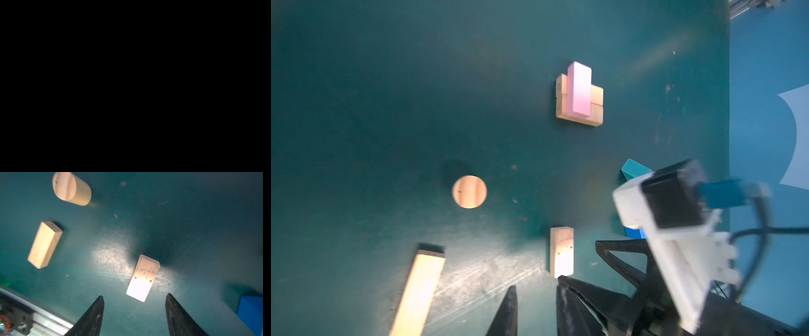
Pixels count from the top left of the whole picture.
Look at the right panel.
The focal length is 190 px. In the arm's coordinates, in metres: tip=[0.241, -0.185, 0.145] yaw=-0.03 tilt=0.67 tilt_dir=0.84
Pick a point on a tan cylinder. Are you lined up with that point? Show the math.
Tan cylinder: at (469, 192)
Spot straight below the gripper: (479, 234)
Error right in the picture ≈ -0.016 m
Error up in the picture ≈ 0.045 m
Picture right, in the arm's axes = (cos(yaw), sin(yaw)) = (cos(-0.03), sin(-0.03)) = (1.000, -0.030)
Picture up, in the arm's axes = (-sin(yaw), cos(yaw)) = (0.030, 1.000)
Move = error right × picture right + error up × picture up = -0.016 × (1.000, -0.030) + 0.045 × (0.030, 1.000) = (-0.015, 0.045) m
Target = tip + move = (0.241, -0.185) + (-0.015, 0.045) = (0.226, -0.140) m
Length of the move = √((-0.015)² + 0.045²) = 0.047 m
Lined up (within 0.02 m)? 0.047 ≥ 0.02, so no
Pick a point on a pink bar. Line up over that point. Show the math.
Pink bar: at (578, 90)
Spot straight below the gripper: (479, 234)
Error right in the picture ≈ 0.116 m
Error up in the picture ≈ 0.166 m
Picture right, in the arm's axes = (cos(yaw), sin(yaw)) = (cos(-0.03), sin(-0.03)) = (1.000, -0.030)
Picture up, in the arm's axes = (-sin(yaw), cos(yaw)) = (0.030, 1.000)
Move = error right × picture right + error up × picture up = 0.116 × (1.000, -0.030) + 0.166 × (0.030, 1.000) = (0.121, 0.163) m
Target = tip + move = (0.241, -0.185) + (0.121, 0.163) = (0.362, -0.022) m
Length of the move = √(0.121² + 0.163²) = 0.203 m
Lined up before the move (within 0.02 m)? 0.203 ≥ 0.02, so no
